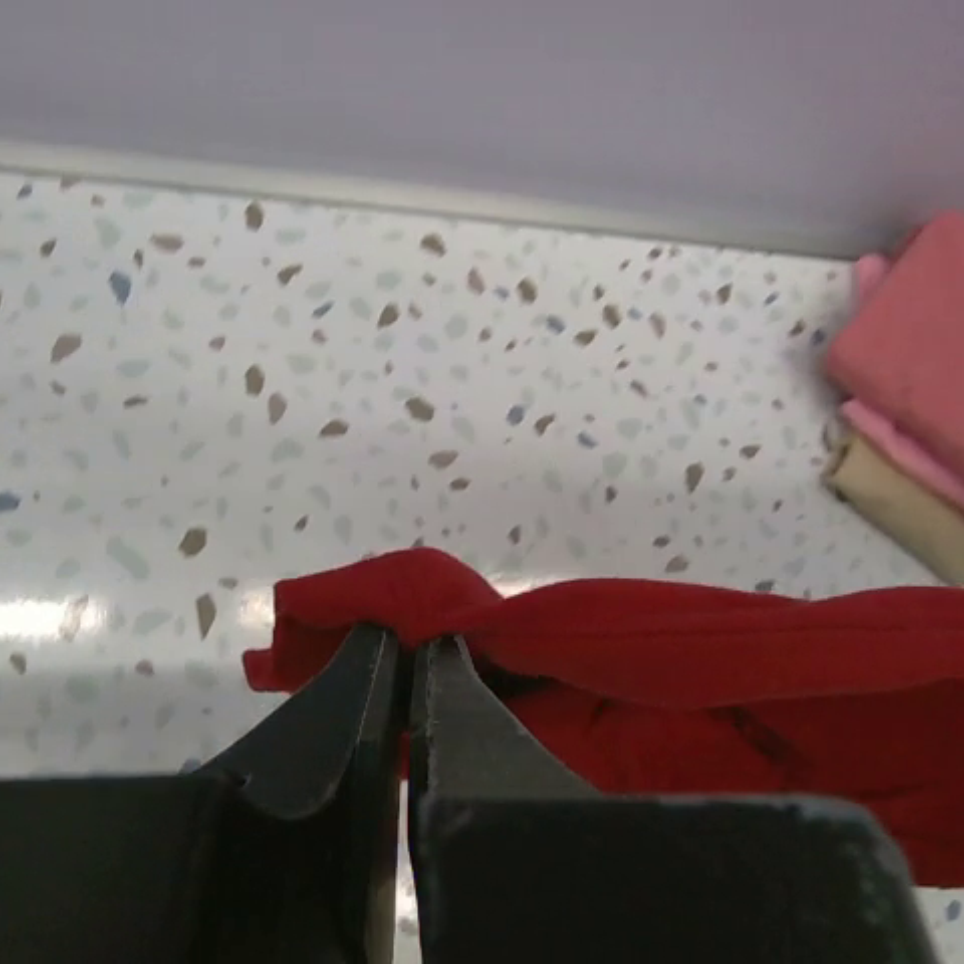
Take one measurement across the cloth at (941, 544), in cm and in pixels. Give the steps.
Physical size ≈ 4.7 cm
Edge pixels: (928, 565), (961, 514)
Size in the image = √((961 − 928)² + (565 − 514)²) = 61 px
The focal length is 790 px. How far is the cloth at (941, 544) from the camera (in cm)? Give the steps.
Distance from the camera = focal length × physical size / size in the image = 790 × 4.7 / 61 = 60.9 cm
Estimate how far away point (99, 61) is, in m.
0.448
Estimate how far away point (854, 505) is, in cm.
63.6
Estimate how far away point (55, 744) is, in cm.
43.6
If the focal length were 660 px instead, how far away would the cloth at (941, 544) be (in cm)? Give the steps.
Distance from the camera = focal length × physical size / size in the image = 660 × 4.7 / 61 = 50.9 cm
